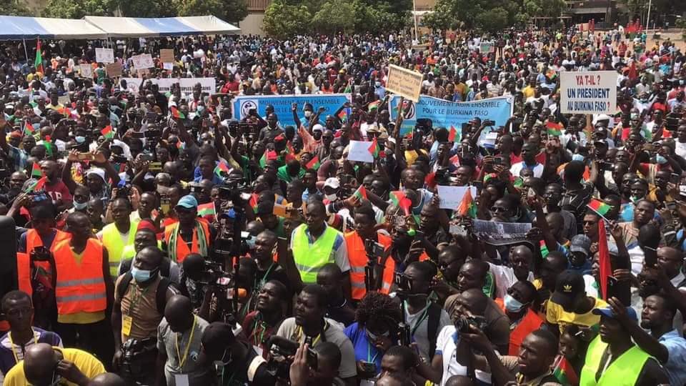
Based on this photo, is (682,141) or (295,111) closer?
(682,141)

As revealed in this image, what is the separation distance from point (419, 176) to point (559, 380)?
324cm

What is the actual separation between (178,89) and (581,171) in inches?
389

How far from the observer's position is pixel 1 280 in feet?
13.8

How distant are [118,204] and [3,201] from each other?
68.7 inches

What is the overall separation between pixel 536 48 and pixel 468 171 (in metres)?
23.2

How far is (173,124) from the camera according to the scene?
34.2 ft

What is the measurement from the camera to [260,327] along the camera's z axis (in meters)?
4.41

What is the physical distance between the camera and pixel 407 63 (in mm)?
24438

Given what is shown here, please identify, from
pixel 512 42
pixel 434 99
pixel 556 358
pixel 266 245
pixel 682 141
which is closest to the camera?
pixel 556 358

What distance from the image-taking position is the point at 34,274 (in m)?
5.07

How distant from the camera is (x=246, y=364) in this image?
13.0 feet

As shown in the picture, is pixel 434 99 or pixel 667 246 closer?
pixel 667 246

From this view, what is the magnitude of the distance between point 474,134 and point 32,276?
6794 millimetres

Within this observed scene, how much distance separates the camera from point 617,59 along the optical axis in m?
26.8

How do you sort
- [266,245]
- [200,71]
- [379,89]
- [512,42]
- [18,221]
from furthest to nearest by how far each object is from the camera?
[512,42] → [200,71] → [379,89] → [18,221] → [266,245]

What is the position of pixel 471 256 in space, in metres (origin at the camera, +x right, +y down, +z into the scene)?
(0.97, 0.48, 5.27)

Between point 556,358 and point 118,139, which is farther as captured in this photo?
point 118,139

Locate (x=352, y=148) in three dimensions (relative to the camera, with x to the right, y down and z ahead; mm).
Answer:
(111, -514, 8031)

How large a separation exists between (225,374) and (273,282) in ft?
2.08

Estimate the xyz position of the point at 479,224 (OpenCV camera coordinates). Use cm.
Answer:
(109, 25, 560)

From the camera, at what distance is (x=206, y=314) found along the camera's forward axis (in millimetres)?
4359

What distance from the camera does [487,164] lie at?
6.78m
